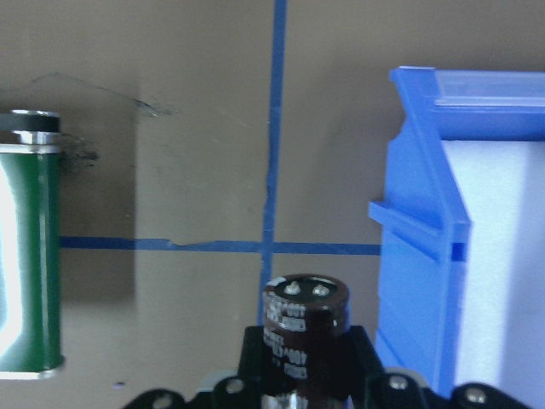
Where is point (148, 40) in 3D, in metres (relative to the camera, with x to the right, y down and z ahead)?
(-0.102, -0.127, 0.309)

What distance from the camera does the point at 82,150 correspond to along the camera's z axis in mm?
315

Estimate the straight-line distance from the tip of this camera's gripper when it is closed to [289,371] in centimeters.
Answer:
3.7

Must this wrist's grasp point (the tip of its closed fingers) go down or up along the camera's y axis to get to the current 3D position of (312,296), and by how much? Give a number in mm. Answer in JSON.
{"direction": "up", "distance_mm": 28}

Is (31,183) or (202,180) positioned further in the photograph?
(202,180)

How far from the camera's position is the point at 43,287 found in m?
0.26

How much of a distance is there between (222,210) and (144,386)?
0.17 metres

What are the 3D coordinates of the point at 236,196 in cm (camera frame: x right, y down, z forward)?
(-3.5, -0.5, 33.3)

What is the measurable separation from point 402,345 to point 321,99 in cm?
20.7

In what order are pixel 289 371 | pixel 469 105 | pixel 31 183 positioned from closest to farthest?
pixel 289 371
pixel 31 183
pixel 469 105

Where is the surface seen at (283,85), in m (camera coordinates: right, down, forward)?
(0.005, -0.095, 0.323)

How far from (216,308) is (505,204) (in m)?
0.27

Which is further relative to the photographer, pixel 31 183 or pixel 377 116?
pixel 377 116

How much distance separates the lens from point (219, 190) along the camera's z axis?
33.1cm

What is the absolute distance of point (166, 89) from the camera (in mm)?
316

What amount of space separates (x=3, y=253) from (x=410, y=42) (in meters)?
0.34

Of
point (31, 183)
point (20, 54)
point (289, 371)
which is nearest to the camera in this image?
point (289, 371)

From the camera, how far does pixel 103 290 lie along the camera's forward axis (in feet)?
1.09

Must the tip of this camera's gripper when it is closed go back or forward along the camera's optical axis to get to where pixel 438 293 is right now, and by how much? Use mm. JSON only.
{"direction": "forward", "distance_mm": 86}

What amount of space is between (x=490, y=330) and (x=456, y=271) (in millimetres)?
177

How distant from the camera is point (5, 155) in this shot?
24.8 cm

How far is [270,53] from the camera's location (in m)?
0.32

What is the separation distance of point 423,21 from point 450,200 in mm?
174

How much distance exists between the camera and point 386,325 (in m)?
0.34

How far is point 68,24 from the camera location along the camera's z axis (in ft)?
0.99

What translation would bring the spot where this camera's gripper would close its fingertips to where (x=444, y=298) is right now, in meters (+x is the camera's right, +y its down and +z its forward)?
(0.090, -0.001, 0.079)

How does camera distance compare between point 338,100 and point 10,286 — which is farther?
point 338,100
